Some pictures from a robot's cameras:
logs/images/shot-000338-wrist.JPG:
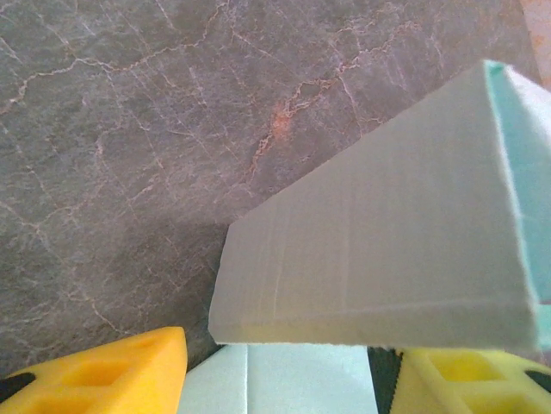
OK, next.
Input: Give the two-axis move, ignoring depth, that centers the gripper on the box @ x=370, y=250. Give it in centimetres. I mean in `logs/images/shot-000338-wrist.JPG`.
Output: right by 1.7 centimetres / up by 3.8 centimetres
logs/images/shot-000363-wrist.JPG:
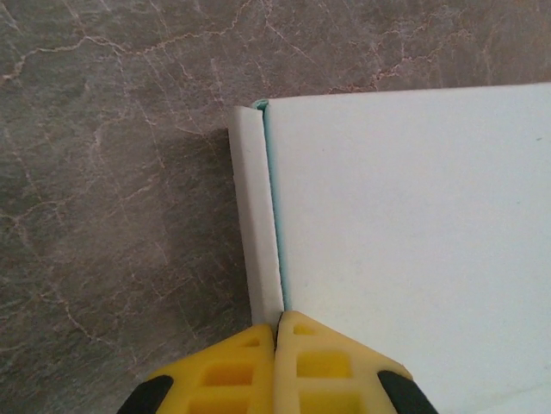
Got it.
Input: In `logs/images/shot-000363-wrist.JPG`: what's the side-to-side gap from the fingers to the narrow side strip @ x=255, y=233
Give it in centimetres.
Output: left by 0.7 centimetres
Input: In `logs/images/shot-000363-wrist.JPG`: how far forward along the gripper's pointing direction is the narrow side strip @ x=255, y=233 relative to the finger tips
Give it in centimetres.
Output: 3.0 centimetres
